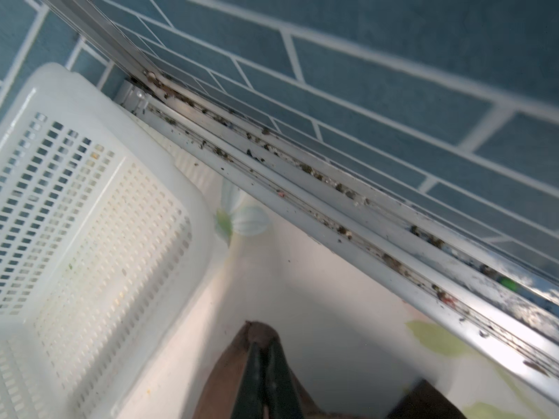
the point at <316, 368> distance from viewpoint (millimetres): 198
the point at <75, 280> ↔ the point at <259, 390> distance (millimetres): 351
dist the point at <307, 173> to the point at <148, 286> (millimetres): 222
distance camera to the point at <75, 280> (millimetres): 292
